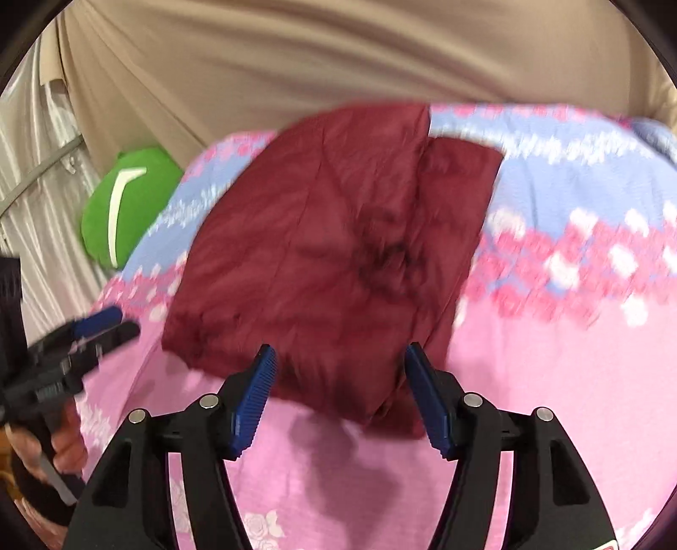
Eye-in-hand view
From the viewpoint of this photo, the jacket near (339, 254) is 18.2 cm away.
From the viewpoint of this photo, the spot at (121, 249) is 50.0 cm away.
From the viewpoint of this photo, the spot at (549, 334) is 15.1 cm away.
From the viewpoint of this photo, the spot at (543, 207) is 21.2 cm away.
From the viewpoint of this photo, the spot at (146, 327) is 30.2 cm away.
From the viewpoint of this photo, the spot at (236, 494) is 15.1 cm away.
